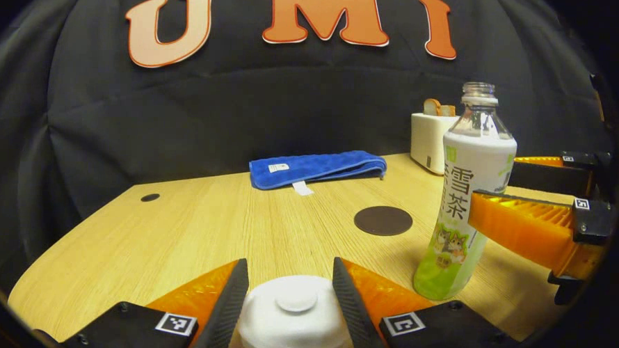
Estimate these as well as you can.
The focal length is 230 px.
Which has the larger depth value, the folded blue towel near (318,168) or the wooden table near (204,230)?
folded blue towel
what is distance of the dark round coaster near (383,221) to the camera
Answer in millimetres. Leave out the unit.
352
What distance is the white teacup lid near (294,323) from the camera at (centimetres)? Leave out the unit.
10.4
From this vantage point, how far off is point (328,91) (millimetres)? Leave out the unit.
589
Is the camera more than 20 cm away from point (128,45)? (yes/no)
yes
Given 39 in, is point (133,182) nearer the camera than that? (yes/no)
yes
